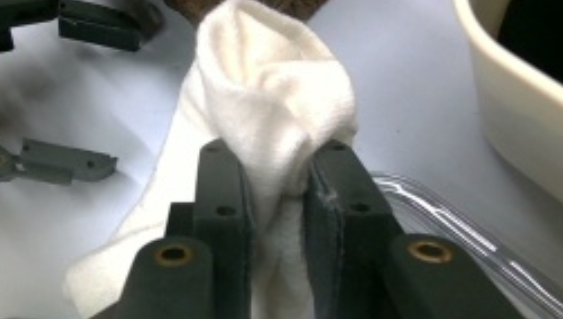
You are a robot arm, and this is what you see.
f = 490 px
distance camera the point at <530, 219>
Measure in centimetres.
Around 16.0 centimeters
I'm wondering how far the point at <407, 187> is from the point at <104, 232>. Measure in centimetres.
Around 13.0 centimeters
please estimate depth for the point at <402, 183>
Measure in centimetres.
Around 17.5 centimeters
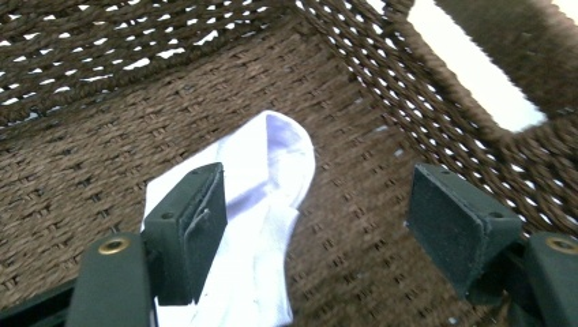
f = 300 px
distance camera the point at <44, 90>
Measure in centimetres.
Around 17.2 centimeters
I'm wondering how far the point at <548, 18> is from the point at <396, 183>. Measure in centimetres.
Around 11.7 centimeters
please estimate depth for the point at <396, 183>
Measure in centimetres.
Around 20.1 centimeters
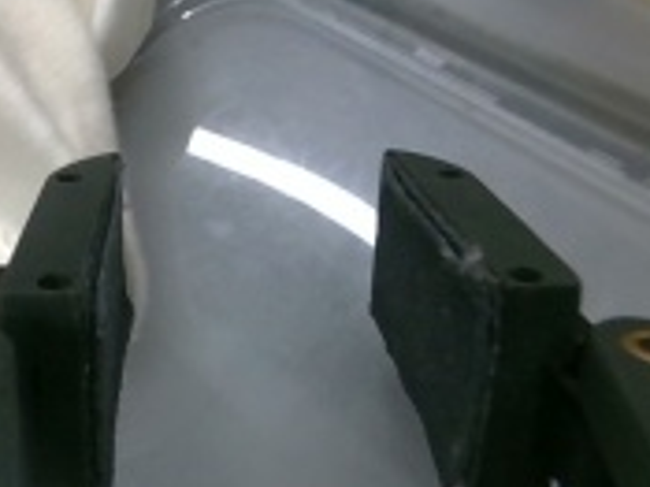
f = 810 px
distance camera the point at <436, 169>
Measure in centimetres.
Around 9.5 centimeters
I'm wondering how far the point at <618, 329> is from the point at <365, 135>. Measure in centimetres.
Around 7.6 centimeters
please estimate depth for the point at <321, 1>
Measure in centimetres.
Around 15.8 centimeters
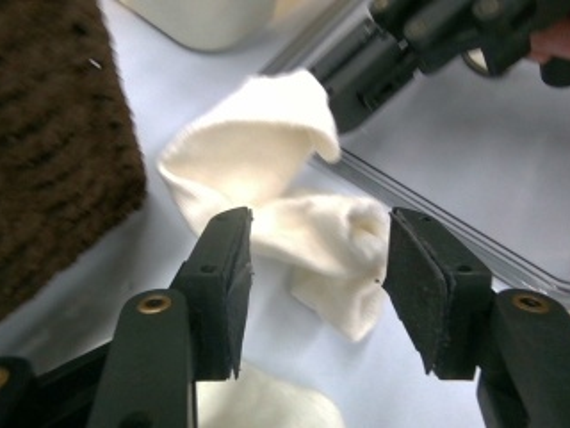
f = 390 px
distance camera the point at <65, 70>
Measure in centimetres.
Around 9.1 centimeters
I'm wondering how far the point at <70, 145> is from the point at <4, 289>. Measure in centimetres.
Around 5.3 centimeters
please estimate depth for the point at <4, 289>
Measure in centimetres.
Around 12.2 centimeters
